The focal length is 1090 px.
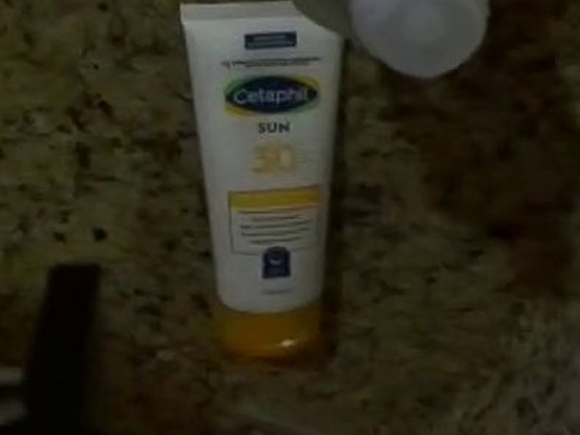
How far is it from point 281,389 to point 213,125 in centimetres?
18.8

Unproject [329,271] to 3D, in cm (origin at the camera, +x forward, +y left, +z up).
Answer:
(49.4, -1.7, -2.4)

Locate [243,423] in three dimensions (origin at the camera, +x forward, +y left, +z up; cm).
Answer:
(57.2, 2.5, -10.8)

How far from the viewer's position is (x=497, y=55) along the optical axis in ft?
1.370

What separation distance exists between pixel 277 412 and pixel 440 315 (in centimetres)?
10.5

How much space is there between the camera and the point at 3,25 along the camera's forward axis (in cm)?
39.4

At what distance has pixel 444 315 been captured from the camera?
52.1cm

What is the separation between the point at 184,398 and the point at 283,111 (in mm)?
201

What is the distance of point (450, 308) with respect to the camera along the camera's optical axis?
0.516 metres

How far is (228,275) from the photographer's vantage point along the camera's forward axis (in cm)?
45.5

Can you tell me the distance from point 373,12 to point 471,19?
0.75 inches

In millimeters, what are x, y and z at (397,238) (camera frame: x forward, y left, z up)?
(483, -46, -9)

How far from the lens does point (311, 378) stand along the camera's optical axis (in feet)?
1.799

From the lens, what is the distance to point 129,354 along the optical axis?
52.8cm

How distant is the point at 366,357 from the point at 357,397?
1.29 inches

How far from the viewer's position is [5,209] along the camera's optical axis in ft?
1.499

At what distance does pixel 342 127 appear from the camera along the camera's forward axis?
43.7 centimetres
